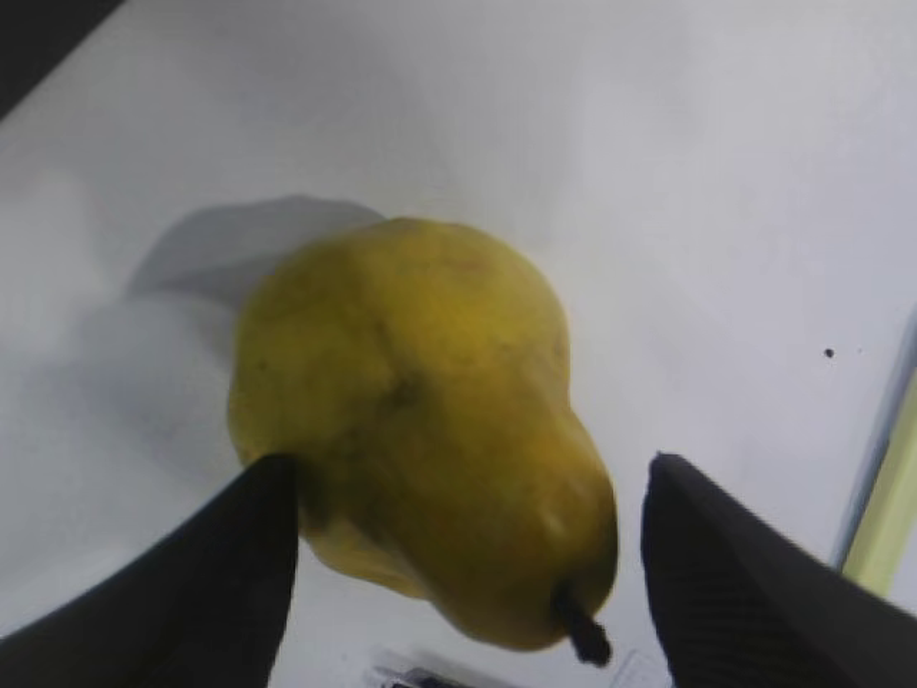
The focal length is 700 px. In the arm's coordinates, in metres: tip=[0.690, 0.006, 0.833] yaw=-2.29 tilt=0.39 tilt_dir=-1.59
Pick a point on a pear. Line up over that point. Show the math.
Pear: at (423, 423)
Spot straight below the gripper: (472, 505)
Error right in the image ≈ -0.013 m
Error up in the image ≈ 0.019 m
Image right, in the arm's axes = (cos(yaw), sin(yaw)) = (cos(-2.29), sin(-2.29)) = (-0.659, -0.752)
Image up, in the arm's axes = (-sin(yaw), cos(yaw)) = (0.752, -0.659)
Move = error right * image right + error up * image up = -0.013 * (-0.659, -0.752) + 0.019 * (0.752, -0.659) = (0.023, -0.003) m
Target = tip + move = (0.690, 0.006) + (0.023, -0.003) = (0.713, 0.003) m
Distance to move = sqrt(0.023^2 + (-0.003)^2) = 0.023 m
Already lined up (within 0.02 m)? 0.023 >= 0.02, so no
